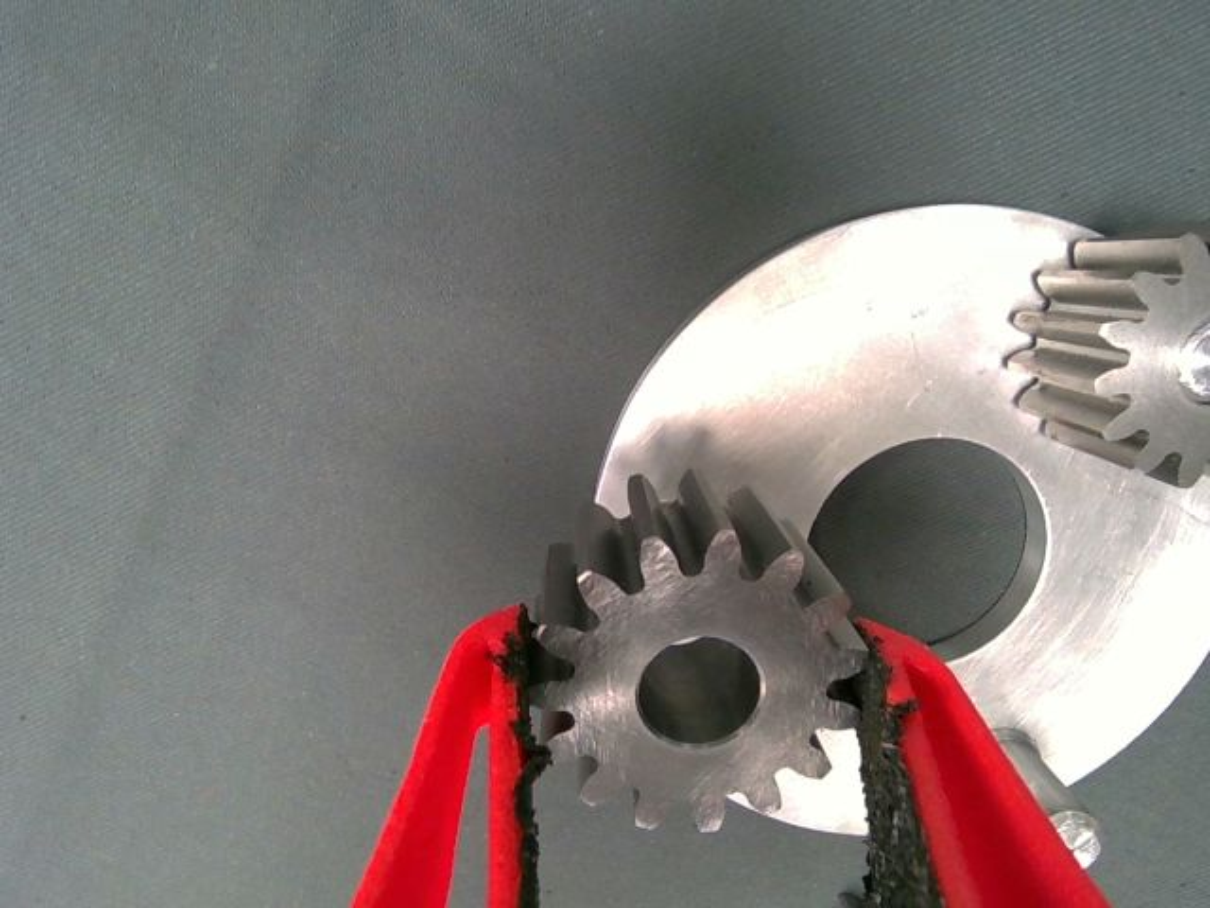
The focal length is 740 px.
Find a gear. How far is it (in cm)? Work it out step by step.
Pixel: (1120, 354)
Opposite edges: (1108, 241), (1108, 458)
Apparent span = 458 − 241 = 217 px
Real span ≈ 3.7 cm
Distance = focal length × real span ÷ apparent span = 740 × 3.7 ÷ 217 = 12.6 cm
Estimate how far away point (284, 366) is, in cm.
14.1
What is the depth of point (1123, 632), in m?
0.155
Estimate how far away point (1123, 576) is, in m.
0.151
